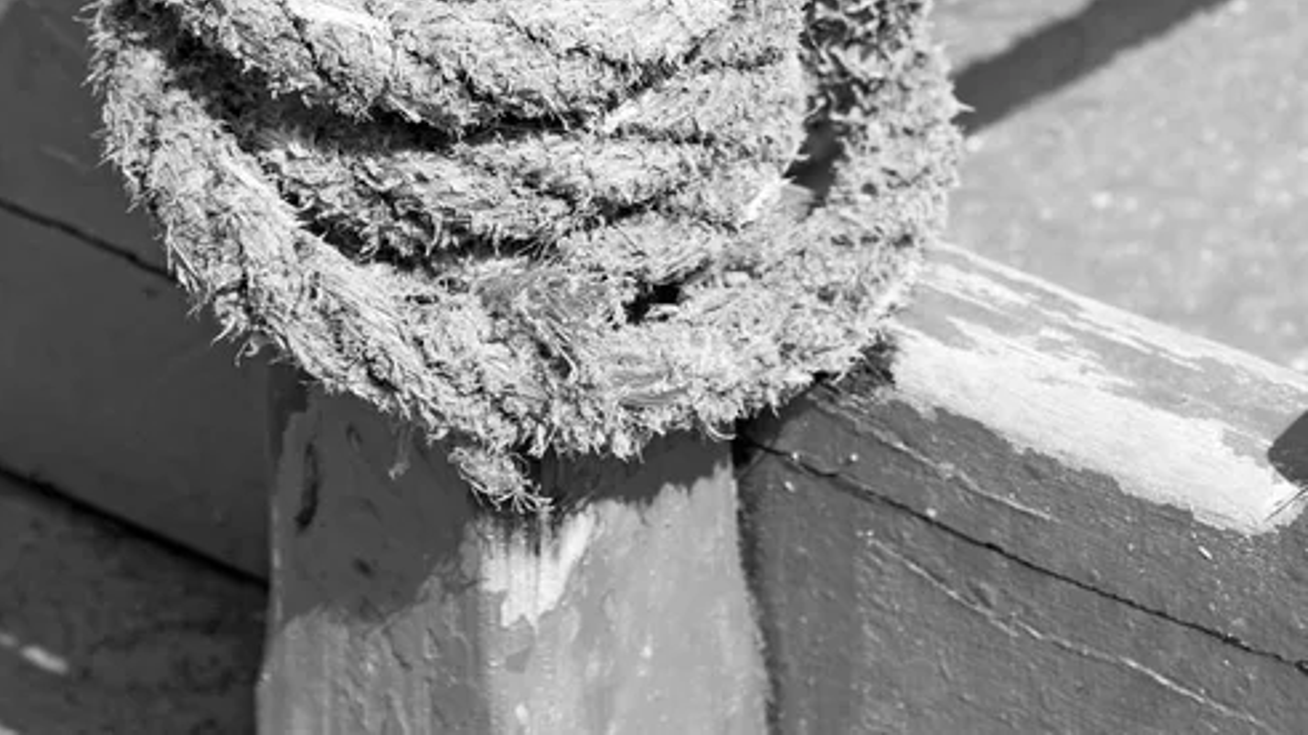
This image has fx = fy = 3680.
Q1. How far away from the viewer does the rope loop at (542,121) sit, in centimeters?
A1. Approx. 88.8 cm

